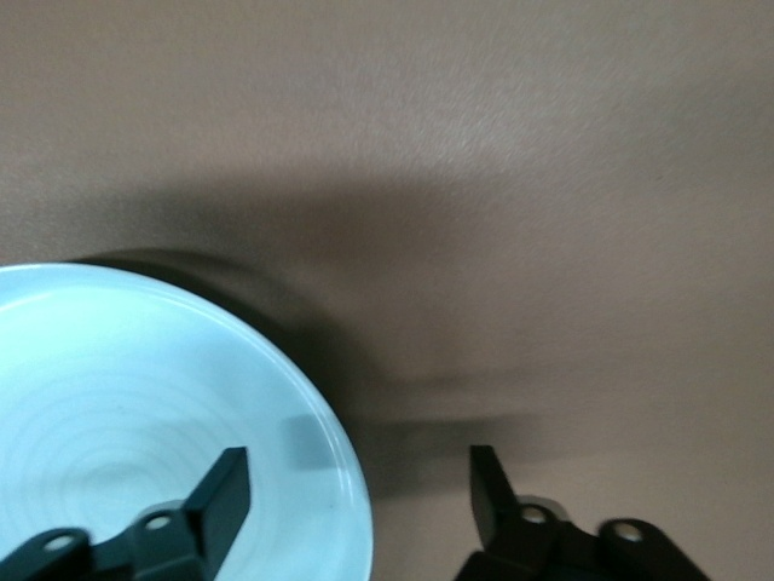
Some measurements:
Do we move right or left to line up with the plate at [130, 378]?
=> left
